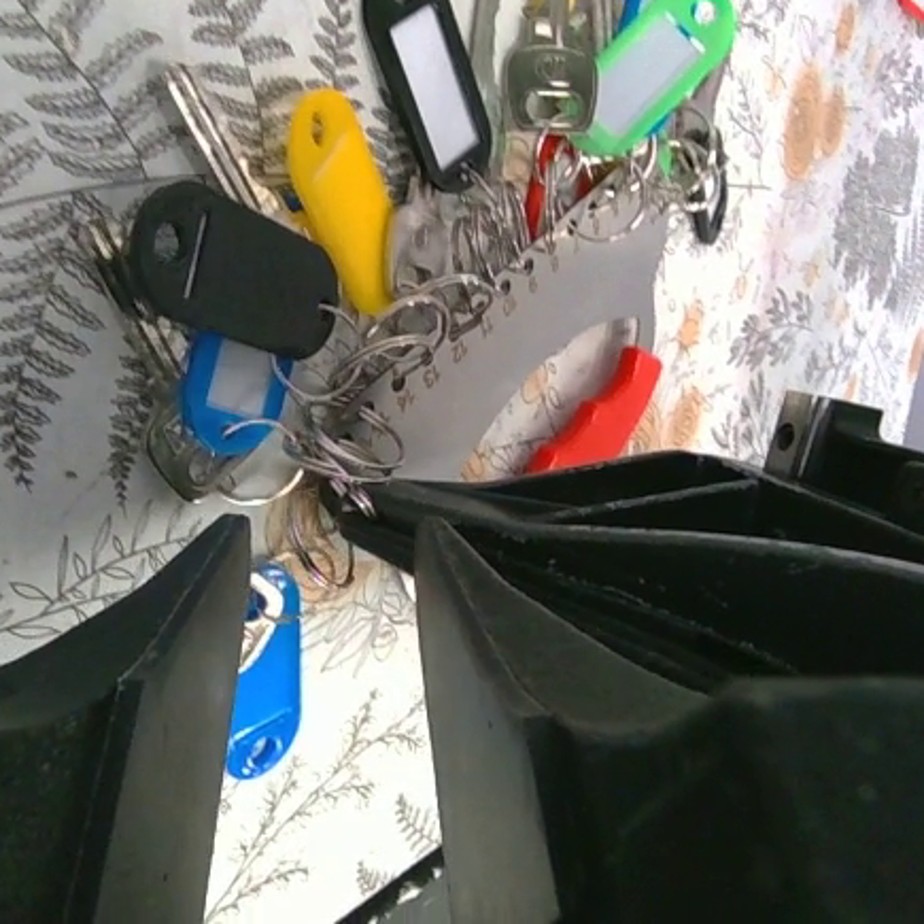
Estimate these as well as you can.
- max dimension of the yellow tag at (334, 175): 45 mm
- the black tag at (217, 266) distance from the blue tag at (264, 723): 97 mm
- the black tag at (217, 266) breadth: 22 mm
